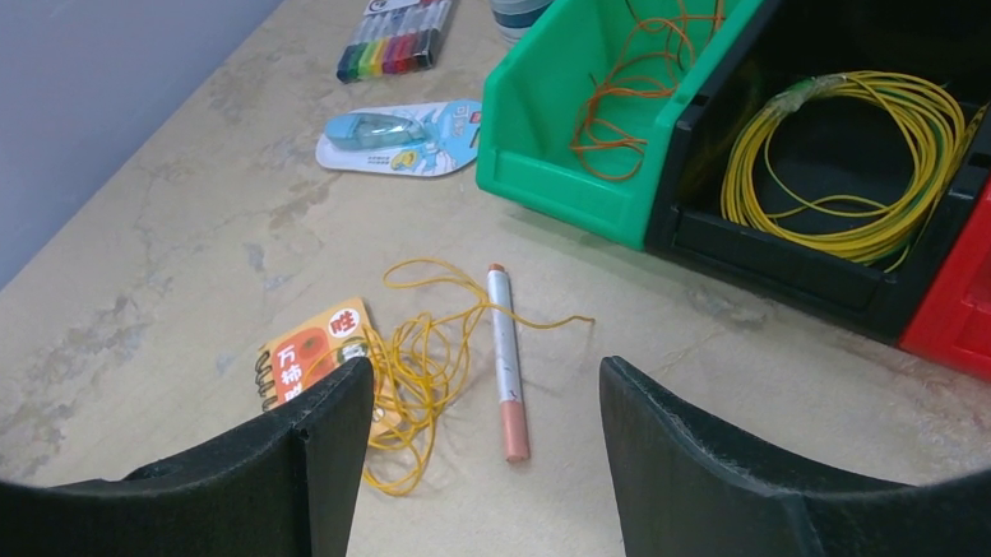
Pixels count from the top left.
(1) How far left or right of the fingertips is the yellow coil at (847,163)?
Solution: 20.0 centimeters right
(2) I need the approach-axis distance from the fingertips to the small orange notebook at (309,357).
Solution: 11.8 centimeters
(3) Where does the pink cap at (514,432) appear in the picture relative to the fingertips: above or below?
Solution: Below
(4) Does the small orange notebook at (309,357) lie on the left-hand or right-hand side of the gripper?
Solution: Left
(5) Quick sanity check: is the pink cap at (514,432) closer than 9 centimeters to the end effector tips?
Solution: No
